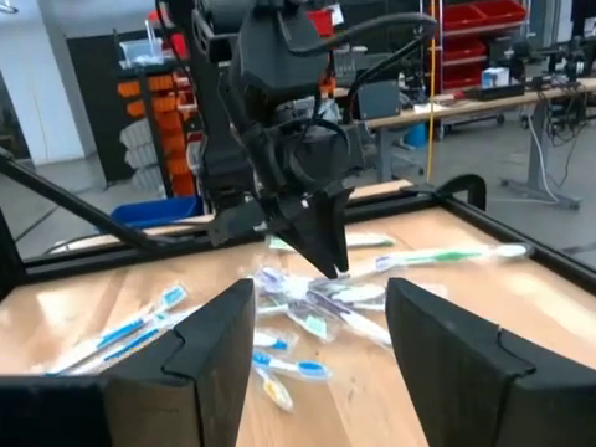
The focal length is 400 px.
Along the approach axis only, how far from the fingertips to the toothbrush @ (309,370) in inches? Number only. 7.8
Where is the toothbrush @ (309,370) vertically relative to where my hand is pointing, in the wrist camera image in inches? Number only. Positive means down. 7.7
